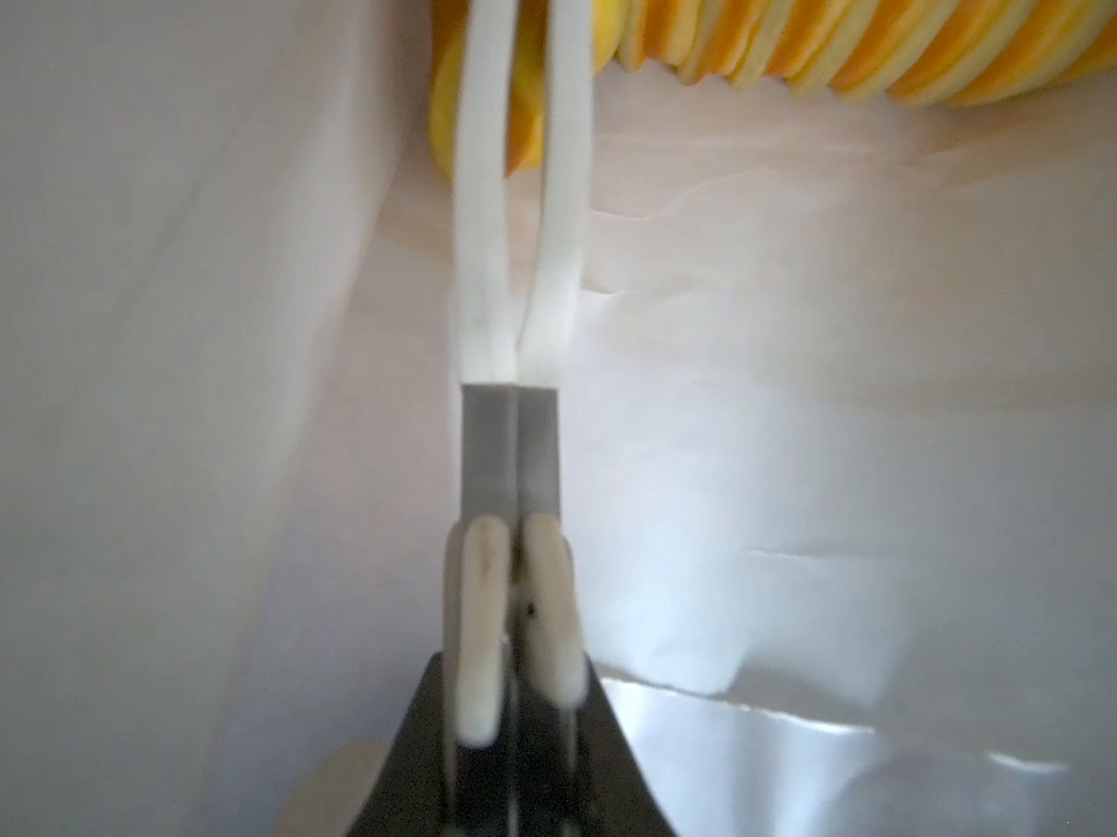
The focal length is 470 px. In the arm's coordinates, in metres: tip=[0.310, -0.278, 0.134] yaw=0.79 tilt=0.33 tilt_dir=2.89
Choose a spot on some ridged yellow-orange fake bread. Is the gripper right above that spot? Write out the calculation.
Ridged yellow-orange fake bread: pixel (837, 51)
Where the gripper would land: (495, 684)
Gap right in the picture ≈ 0.099 m
Gap up in the picture ≈ 0.150 m
Picture right, in the arm's axes = (cos(yaw), sin(yaw)) = (cos(0.79), sin(0.79)) = (0.704, 0.710)
Picture up, in the arm's axes = (-sin(yaw), cos(yaw)) = (-0.710, 0.704)
Move = gap right × picture right + gap up × picture up = 0.099 × (0.704, 0.710) + 0.150 × (-0.710, 0.704) = (-0.037, 0.176) m
Goal = tip + move = (0.310, -0.278) + (-0.037, 0.176) = (0.273, -0.102) m
Length of the move = √((-0.037)² + 0.176²) = 0.180 m
Lined up (within 0.02 m)? 0.180 ≥ 0.02, so no
